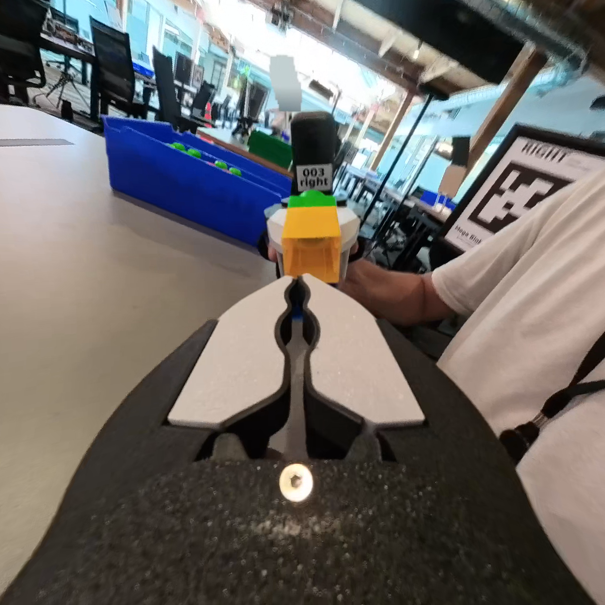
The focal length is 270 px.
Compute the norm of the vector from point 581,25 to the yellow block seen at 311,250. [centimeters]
461.5 cm

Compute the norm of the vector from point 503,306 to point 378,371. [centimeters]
36.6 cm

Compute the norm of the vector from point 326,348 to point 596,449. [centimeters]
32.2 cm

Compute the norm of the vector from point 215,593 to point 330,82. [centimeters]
295.6 cm

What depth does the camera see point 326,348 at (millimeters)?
84 mm

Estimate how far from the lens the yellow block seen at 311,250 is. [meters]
0.148 m

